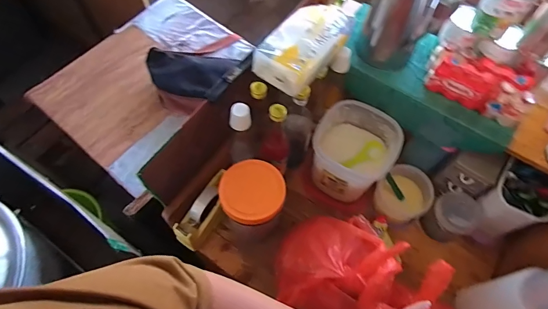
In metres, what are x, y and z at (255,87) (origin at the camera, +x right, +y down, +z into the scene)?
(-0.034, -0.125, 0.651)

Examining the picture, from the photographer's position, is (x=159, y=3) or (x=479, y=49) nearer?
(x=479, y=49)

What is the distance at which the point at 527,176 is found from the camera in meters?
0.715

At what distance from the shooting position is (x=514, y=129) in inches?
26.83

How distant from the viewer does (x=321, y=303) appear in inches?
23.14

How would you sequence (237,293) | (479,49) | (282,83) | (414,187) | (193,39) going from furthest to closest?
(193,39) > (414,187) > (479,49) > (282,83) > (237,293)

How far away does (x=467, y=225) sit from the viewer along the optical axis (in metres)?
0.715

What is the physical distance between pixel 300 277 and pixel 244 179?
20.4cm

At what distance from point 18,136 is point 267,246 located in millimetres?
1185

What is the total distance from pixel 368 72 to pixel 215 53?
570 millimetres

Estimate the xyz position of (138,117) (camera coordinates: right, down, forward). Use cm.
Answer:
(-40.4, -11.0, 104.4)

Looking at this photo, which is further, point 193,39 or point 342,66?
point 193,39

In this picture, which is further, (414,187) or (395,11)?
(414,187)

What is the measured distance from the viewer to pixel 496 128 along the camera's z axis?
69.1 centimetres

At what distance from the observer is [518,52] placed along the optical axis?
66.5 cm

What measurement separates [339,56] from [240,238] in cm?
45.0

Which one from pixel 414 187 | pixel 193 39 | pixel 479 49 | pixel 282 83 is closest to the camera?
pixel 282 83

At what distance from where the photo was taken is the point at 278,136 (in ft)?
2.273

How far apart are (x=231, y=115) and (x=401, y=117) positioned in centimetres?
37.6

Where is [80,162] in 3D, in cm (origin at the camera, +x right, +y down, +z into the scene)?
(-84.5, 3.7, 152.8)

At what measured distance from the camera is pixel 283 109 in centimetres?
63.5

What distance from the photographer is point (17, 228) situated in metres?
0.605

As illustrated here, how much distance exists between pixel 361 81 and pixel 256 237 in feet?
1.370
